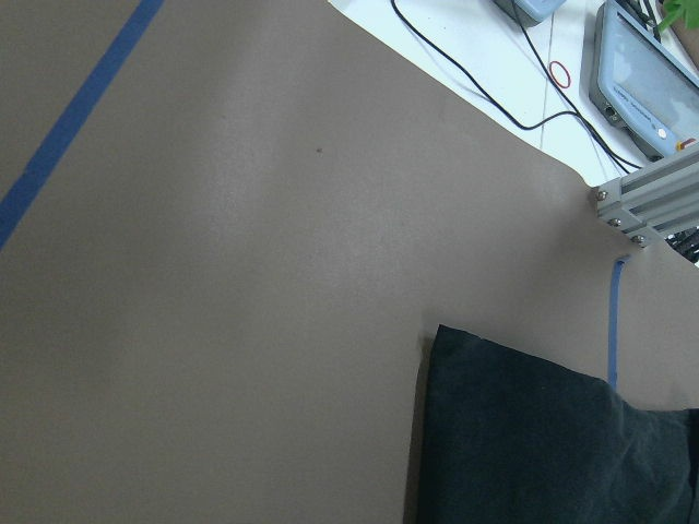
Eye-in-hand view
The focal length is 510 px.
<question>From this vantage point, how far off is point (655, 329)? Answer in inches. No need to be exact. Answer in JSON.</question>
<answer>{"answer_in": 17}</answer>
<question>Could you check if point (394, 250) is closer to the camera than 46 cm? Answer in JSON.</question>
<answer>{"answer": true}</answer>
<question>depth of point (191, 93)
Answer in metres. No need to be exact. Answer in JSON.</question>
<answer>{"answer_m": 0.28}</answer>
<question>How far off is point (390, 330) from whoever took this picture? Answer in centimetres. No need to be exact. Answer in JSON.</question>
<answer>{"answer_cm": 30}</answer>
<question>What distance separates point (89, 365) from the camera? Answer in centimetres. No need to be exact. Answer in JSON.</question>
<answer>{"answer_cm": 22}</answer>
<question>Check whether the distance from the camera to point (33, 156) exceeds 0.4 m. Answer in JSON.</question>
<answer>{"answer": false}</answer>
